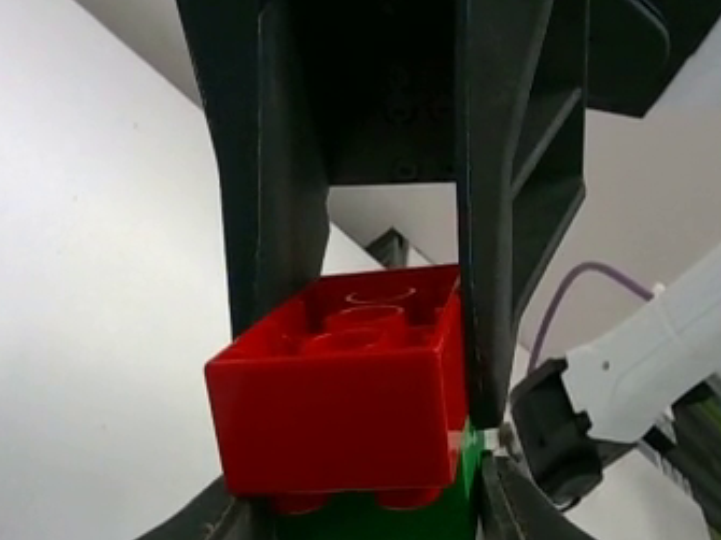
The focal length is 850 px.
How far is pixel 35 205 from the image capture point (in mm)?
526

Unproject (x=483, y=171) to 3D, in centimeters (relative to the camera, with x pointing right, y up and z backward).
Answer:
(2.0, 1.6, -14.0)

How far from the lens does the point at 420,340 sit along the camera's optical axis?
117 millimetres

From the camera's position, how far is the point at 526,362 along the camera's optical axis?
36.92 inches

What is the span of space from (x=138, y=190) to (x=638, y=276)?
518mm

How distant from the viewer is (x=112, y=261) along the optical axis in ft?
1.792

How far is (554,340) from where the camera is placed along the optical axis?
94.3 cm

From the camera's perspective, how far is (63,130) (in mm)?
587

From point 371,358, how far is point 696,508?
1175 mm

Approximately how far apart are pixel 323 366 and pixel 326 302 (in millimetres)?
41

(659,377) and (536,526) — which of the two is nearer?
(536,526)

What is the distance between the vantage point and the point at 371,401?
0.109m

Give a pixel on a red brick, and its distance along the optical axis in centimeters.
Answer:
(341, 375), 10.9 centimeters

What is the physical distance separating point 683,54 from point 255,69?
197 mm

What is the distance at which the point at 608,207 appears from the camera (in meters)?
0.827

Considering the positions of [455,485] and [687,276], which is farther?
[687,276]

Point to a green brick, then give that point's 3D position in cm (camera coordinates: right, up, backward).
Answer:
[377,528], at (0.3, -4.0, -12.6)

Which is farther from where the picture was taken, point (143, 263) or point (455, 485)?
point (143, 263)

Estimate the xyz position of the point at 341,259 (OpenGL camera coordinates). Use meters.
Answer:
(-0.016, 0.008, -0.773)
